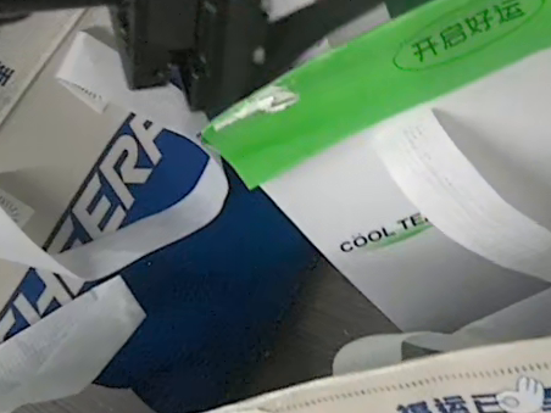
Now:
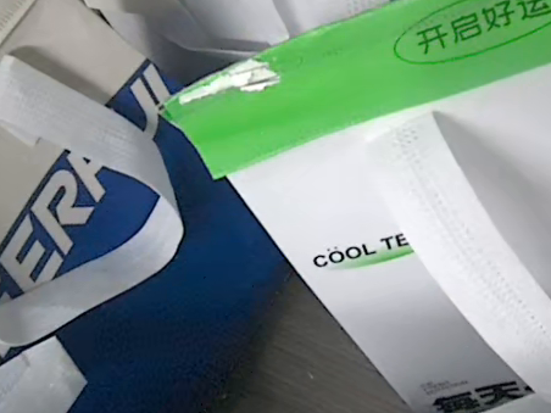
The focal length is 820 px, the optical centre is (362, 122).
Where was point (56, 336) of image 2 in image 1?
[121, 275]
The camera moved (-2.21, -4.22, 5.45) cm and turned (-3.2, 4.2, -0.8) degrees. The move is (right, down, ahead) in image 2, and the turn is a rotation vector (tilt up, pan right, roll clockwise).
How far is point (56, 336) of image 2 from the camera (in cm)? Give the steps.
Same point in image 1: (121, 275)
Lens distortion: small, but non-square pixels can throw off triangulation
Estimated depth ≈ 38.7 cm
